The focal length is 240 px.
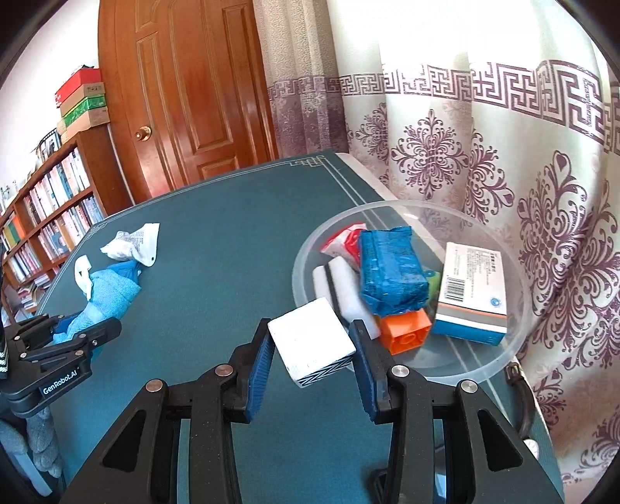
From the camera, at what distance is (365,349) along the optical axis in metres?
0.09

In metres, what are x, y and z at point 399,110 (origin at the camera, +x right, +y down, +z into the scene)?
(0.123, -0.212, 0.266)

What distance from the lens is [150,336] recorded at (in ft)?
0.68

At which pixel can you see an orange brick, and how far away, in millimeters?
(405, 333), 149 millimeters

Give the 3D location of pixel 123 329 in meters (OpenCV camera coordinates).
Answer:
(-0.230, 0.081, 0.216)

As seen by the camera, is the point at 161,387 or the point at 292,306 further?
the point at 292,306

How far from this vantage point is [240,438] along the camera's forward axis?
131 millimetres

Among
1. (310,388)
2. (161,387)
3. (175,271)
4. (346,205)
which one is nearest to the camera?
(161,387)

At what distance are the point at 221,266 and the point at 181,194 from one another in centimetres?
35.3

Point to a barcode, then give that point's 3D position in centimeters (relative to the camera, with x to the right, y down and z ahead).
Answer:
(455, 290), at (11.9, 2.3, 17.0)

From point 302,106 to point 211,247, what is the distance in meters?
0.45

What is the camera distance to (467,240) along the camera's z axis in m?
0.23

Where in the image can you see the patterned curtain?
(503, 154)

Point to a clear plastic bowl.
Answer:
(499,357)

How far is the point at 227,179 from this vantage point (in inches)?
20.19

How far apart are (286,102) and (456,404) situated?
0.66m

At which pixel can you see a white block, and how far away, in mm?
[310, 341], 97 mm

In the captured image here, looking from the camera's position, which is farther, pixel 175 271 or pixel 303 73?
pixel 303 73

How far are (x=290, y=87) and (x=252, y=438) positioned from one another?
2.231ft

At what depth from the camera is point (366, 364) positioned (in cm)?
8.1

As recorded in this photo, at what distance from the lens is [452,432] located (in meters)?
0.05

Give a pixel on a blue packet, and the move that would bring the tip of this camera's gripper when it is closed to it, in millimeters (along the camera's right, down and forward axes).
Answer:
(391, 271), offset (56, -30, 32)

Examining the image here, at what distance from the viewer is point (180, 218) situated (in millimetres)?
404
